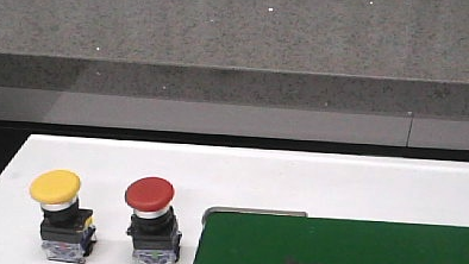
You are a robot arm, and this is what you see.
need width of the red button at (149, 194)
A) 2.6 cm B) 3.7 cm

B) 3.7 cm

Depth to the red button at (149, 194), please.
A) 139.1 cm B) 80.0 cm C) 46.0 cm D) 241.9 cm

C) 46.0 cm

